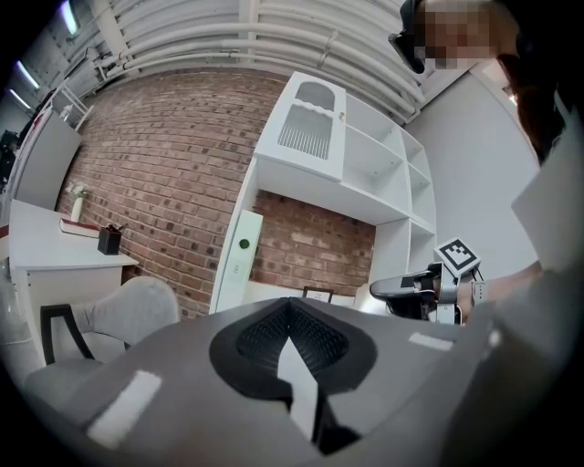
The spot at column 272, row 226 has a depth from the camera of 69.3 cm.
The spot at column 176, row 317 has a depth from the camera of 27.8 cm.
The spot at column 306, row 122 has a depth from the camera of 45.0 cm.
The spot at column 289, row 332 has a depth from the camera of 9.9 cm.
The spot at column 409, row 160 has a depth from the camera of 79.2 cm.
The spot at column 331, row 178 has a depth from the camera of 43.2 cm.
